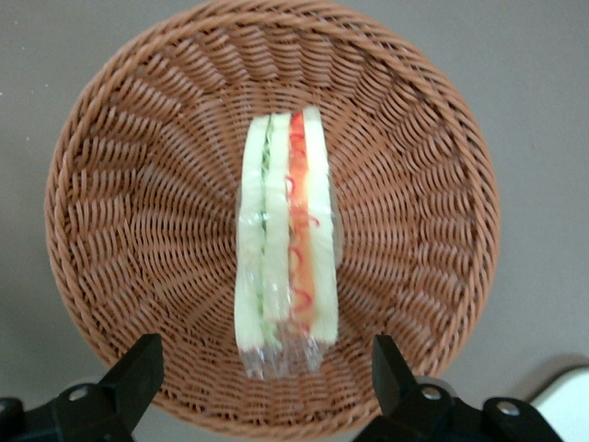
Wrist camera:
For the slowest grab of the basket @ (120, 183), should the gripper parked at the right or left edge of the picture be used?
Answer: right
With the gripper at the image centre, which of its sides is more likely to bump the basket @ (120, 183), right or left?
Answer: left
